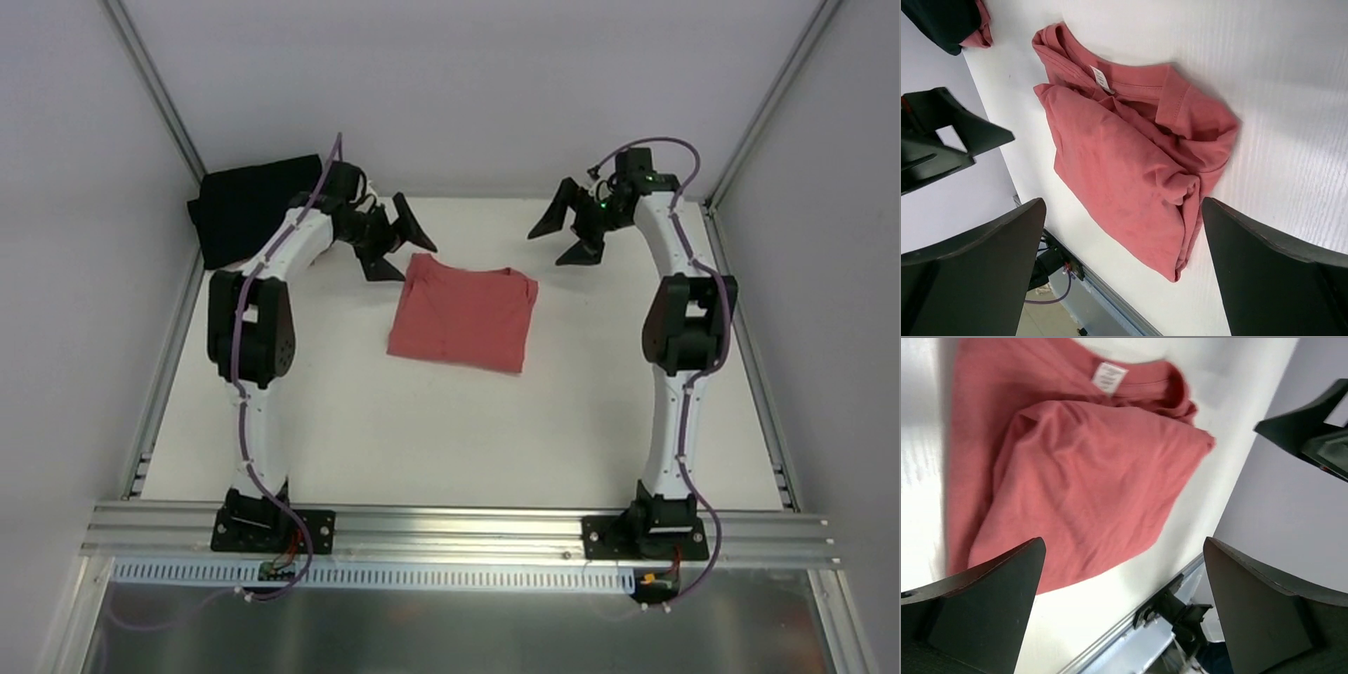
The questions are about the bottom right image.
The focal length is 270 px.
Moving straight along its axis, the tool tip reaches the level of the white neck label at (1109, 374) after 14.5 centimetres.
